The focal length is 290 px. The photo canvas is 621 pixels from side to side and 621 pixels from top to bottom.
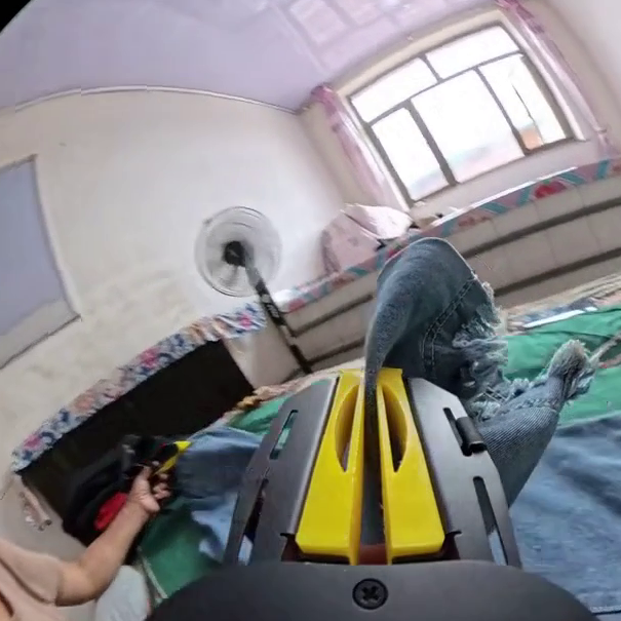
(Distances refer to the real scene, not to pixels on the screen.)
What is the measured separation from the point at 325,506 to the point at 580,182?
1.513m

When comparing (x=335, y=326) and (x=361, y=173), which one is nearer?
(x=335, y=326)

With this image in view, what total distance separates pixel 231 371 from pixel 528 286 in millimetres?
1657

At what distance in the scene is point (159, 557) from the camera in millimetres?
478

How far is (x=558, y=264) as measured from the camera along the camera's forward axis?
3.285 feet

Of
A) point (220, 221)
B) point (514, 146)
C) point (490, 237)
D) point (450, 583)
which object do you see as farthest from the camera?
point (514, 146)

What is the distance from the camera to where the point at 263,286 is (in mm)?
1649

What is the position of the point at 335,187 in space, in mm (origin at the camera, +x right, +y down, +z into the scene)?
(246, -1534, 3502)

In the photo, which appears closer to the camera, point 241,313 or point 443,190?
point 241,313

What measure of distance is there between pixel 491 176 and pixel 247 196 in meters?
2.505

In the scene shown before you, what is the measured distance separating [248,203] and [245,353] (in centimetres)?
130.1

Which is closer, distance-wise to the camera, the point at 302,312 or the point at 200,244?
the point at 200,244

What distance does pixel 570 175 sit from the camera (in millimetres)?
858

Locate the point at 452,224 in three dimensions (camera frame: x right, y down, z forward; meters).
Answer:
(0.645, -0.438, 1.252)

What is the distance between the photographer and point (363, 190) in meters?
3.412

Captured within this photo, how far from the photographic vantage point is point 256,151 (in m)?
2.719

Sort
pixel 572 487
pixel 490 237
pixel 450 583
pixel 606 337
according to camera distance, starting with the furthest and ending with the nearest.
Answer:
pixel 490 237
pixel 606 337
pixel 572 487
pixel 450 583

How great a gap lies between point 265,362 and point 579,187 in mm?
2031

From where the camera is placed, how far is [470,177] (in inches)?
112.11

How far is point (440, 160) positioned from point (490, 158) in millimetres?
574

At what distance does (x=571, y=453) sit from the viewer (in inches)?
7.91

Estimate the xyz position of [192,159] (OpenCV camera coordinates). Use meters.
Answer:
(-0.979, -1.218, 2.155)

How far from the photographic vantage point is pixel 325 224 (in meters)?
3.109
